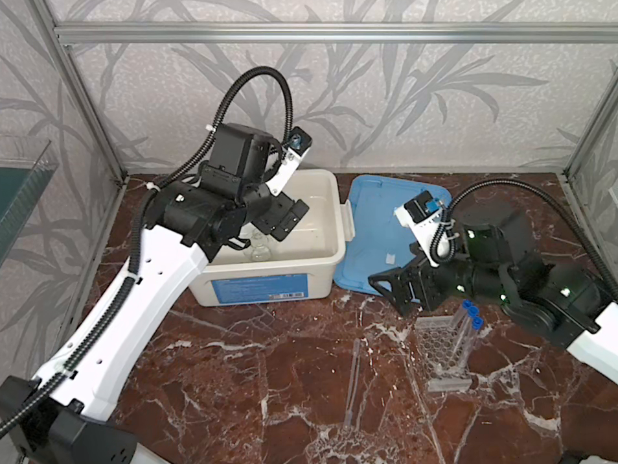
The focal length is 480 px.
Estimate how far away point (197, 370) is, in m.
0.91
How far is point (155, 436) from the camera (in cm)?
82.7
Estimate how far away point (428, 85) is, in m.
1.10
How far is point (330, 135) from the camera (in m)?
1.21
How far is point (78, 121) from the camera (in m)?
1.10
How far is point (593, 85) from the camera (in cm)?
109.6
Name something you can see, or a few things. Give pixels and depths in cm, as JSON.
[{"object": "clear plastic test tube rack", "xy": [447, 363], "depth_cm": 89.4}, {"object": "aluminium frame rail", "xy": [65, 34], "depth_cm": 95.5}]
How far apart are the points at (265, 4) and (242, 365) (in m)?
0.70
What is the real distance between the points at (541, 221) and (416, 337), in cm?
45.4
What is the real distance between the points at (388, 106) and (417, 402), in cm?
65.9
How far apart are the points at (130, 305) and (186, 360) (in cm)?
51.8
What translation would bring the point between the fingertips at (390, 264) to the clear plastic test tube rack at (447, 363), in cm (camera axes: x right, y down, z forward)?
13.3, 20.5, 18.1
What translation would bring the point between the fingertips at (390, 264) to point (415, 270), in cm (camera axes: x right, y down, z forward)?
1.8, -0.3, -10.5
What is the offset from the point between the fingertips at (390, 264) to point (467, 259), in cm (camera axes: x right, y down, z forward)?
8.1, -1.9, -11.5
